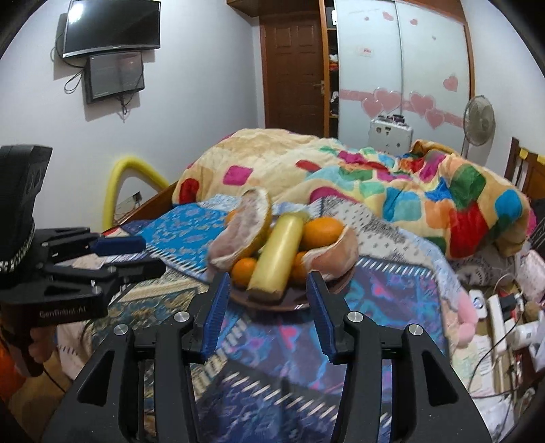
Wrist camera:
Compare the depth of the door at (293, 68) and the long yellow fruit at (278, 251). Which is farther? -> the door
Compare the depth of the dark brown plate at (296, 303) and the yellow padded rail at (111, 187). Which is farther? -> the yellow padded rail
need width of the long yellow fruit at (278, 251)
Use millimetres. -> The long yellow fruit at (278, 251): about 36 millimetres.
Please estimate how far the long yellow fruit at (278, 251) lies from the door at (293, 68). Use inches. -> About 106 inches apart.
